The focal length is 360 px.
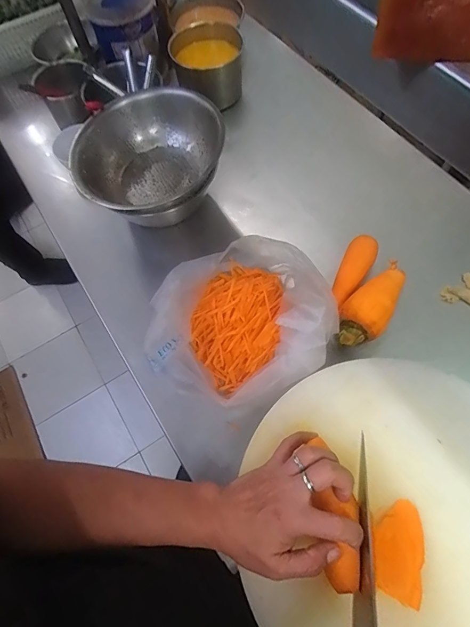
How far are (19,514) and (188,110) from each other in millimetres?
648

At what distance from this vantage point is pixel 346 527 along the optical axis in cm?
32.6

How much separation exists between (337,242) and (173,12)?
2.092ft

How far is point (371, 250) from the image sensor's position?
602 mm

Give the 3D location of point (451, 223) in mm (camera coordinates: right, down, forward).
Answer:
(447, -185, 753)

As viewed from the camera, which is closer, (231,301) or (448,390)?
(448,390)

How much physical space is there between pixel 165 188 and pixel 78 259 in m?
0.45

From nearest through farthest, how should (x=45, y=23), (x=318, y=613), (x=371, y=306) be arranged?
(x=318, y=613) < (x=371, y=306) < (x=45, y=23)

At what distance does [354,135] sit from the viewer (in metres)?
0.69

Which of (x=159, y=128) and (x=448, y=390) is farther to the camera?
(x=159, y=128)

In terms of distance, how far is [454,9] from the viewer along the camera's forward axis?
12.3cm

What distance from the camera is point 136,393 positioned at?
4.741 feet

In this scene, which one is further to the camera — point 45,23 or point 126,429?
point 126,429

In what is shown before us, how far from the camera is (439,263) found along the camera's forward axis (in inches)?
30.96

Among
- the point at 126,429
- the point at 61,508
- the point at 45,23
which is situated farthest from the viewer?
the point at 126,429

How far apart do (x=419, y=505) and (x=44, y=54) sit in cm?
121.7

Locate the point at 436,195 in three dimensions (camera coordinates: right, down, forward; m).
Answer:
(0.406, -0.237, 0.735)

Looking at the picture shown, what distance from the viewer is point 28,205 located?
67.40 inches

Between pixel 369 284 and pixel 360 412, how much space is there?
0.22 m

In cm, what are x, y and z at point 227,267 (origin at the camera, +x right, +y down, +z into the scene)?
(-1.2, -7.5, 59.7)

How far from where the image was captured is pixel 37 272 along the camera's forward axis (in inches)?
68.29

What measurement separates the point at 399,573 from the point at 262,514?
0.515ft

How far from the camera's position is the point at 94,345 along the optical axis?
1523mm
